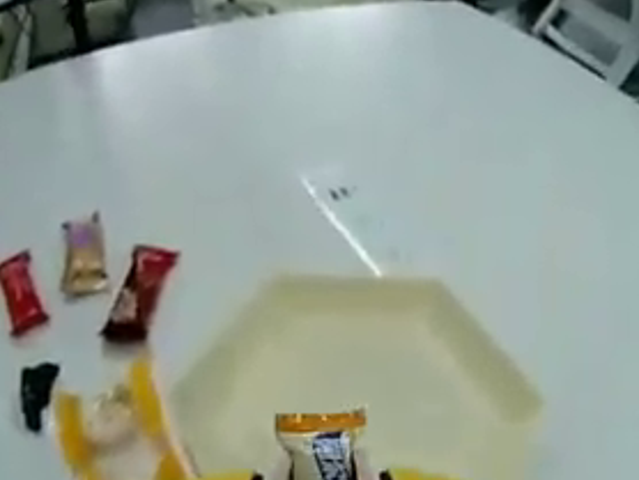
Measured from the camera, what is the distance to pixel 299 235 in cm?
40.1

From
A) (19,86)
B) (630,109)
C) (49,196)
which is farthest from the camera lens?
(630,109)

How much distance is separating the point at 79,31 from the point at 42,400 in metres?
0.888

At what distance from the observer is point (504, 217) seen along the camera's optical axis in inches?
17.04

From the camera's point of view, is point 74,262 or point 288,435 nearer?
point 288,435

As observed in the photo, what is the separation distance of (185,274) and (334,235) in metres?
0.126

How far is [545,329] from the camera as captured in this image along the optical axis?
1.124 feet

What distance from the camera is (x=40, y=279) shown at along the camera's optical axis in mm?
350

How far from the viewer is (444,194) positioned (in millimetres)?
451

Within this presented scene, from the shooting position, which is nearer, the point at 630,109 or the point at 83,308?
the point at 83,308

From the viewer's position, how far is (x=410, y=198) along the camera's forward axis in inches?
17.47

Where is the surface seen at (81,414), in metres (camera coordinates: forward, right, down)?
(0.258, -0.145, 0.106)

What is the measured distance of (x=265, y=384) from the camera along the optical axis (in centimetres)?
29.6

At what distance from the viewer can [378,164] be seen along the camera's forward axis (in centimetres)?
48.0

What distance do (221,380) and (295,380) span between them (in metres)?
0.047

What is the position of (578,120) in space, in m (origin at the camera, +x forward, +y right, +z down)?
(0.594, 0.358, -0.167)

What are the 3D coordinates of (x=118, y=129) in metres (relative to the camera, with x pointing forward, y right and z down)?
(0.509, -0.227, -0.125)

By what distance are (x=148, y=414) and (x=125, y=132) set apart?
1.136 feet

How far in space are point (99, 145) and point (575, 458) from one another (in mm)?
524

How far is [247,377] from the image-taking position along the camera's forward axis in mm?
296

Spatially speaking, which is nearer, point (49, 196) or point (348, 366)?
point (348, 366)

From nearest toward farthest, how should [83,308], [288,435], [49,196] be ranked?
1. [288,435]
2. [83,308]
3. [49,196]

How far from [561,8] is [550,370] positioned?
68.57 inches
